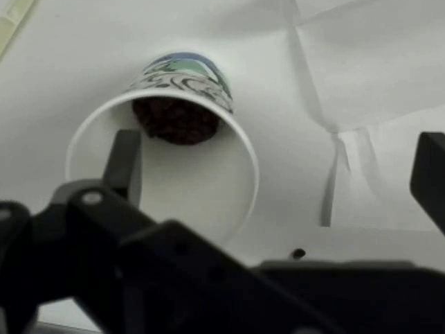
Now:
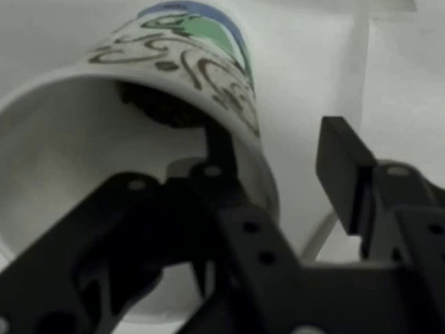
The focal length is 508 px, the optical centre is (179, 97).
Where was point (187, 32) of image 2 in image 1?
[173, 69]
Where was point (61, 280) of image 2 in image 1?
on the gripper
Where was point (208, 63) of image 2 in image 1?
[189, 80]
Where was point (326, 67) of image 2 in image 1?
[280, 68]
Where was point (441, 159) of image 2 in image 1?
[387, 106]
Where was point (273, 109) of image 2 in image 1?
[256, 110]
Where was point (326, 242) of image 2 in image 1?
[334, 199]
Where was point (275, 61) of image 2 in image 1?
[245, 75]
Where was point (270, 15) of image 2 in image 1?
[229, 46]
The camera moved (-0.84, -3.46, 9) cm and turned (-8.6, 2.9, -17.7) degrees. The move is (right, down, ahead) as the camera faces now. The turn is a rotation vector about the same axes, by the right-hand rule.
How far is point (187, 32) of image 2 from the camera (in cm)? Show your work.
In image 1: (173, 69)
Lens distortion: small
Corrected for the turn = (173, 69) rotated by (8.6, -2.9, 17.7) degrees = (168, -12)
Disparity in y = -12 - 32 = -44 px
Pixels from centre = -12 - 97 = -109 px
Depth = (focal length * move down - pixels from centre * move ahead) / disparity = (508 * (-3.46) - (-109) * 9) / (-44) = (-1757.68 - (-981)) / (-44) = -776.68 / (-44) = 17.7 cm
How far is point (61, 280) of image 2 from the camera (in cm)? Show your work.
In image 1: it moves with the camera, so can't triangulate
Depth: about 8.9 cm
